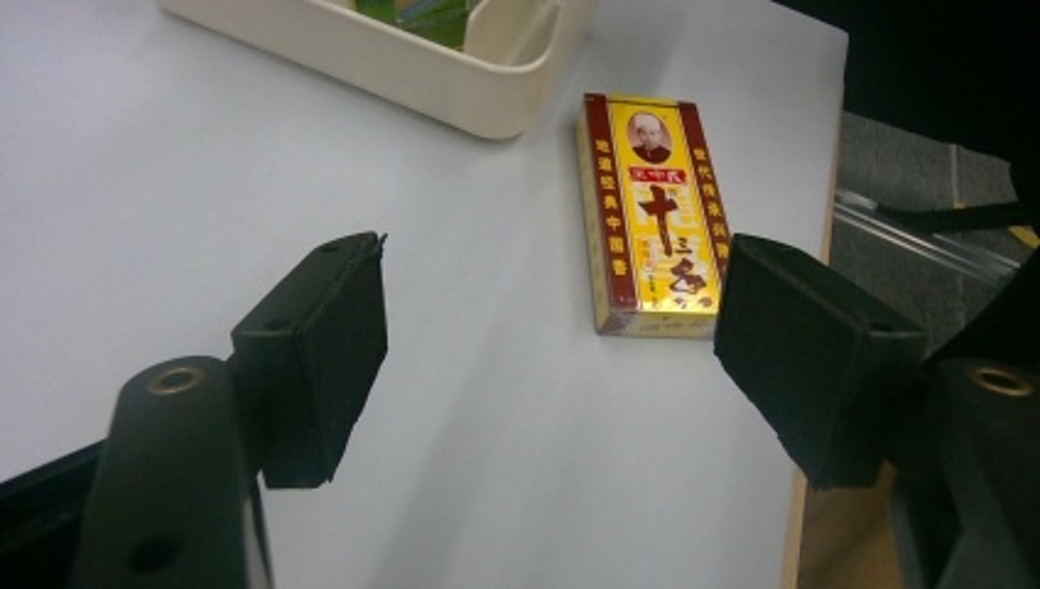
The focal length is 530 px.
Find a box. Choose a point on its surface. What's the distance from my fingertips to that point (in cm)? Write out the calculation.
Where the fingertips would meet: at (543, 271), depth ~ 10.8 cm
Box: at (656, 214), depth ~ 23.2 cm
Forward = object depth - fingertip depth = 23.2 - 10.8 = 12.4 cm
Right of the fingertips ~ 5.5 cm
Down from the fingertips ~ -3.0 cm
Total distance = sqrt(forward**2 + right**2 + down**2) = sqrt(12.4**2 + 5.5**2 + (-3.0)**2) = 13.9 cm
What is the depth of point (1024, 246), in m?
1.276
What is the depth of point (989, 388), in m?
0.067
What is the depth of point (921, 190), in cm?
134.6
